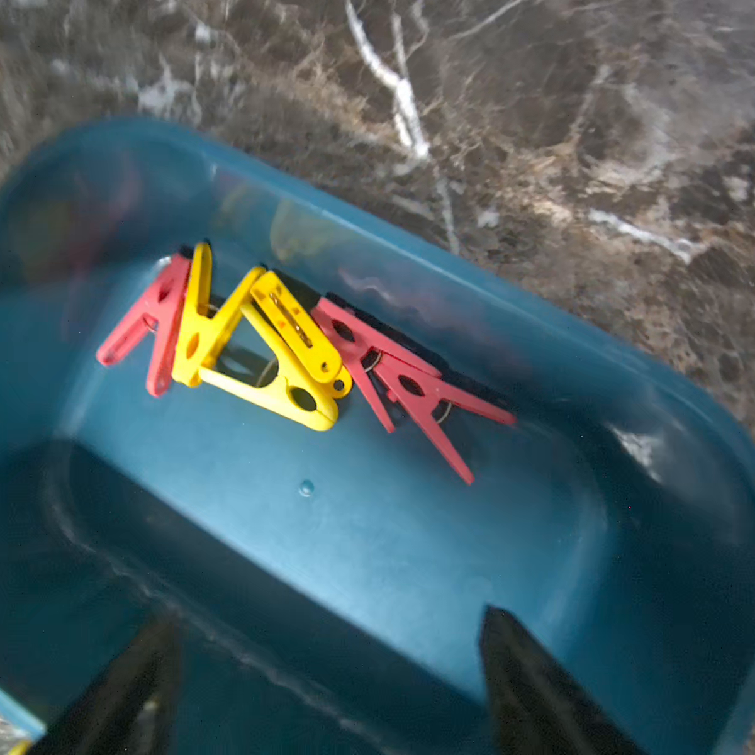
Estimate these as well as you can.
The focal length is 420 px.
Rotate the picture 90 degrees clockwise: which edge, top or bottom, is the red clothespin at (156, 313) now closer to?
top

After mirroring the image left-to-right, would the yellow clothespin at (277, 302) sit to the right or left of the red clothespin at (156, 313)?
left

